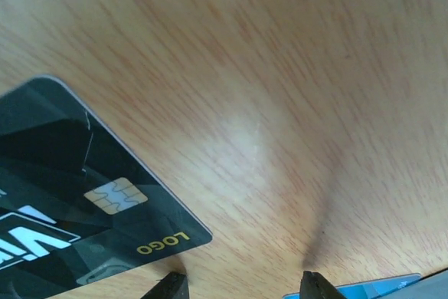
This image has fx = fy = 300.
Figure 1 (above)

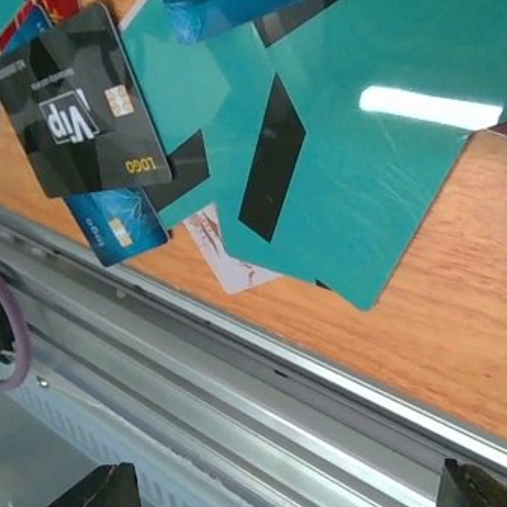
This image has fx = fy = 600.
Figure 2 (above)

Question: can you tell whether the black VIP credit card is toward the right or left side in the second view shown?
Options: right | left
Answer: left

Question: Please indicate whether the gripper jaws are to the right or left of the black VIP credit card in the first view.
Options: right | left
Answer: right

